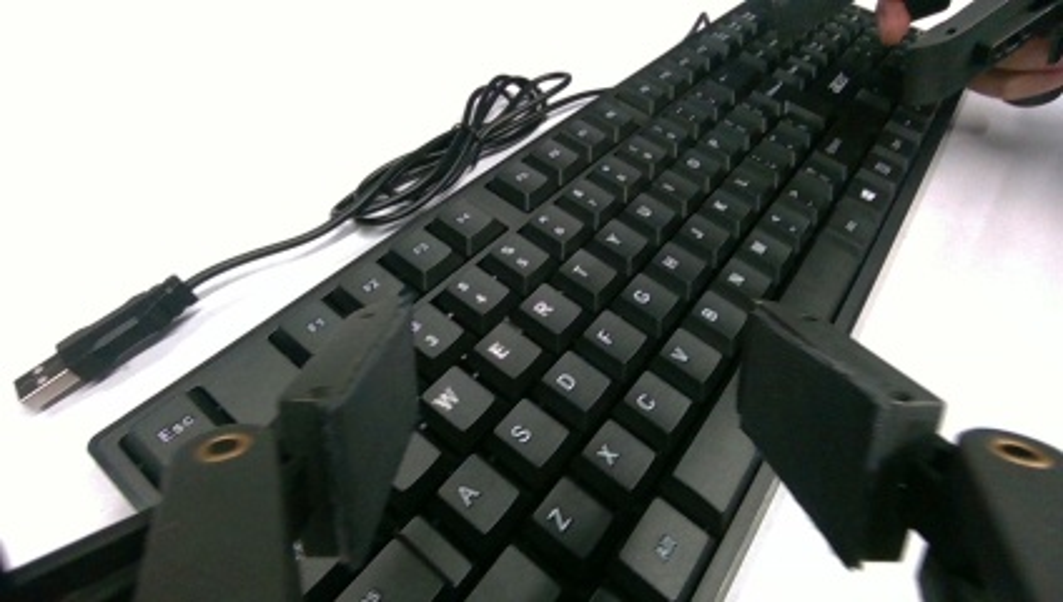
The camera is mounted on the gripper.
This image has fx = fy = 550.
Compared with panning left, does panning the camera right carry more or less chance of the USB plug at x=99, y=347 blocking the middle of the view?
Less.
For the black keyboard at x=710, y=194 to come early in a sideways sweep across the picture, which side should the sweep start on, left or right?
Right.
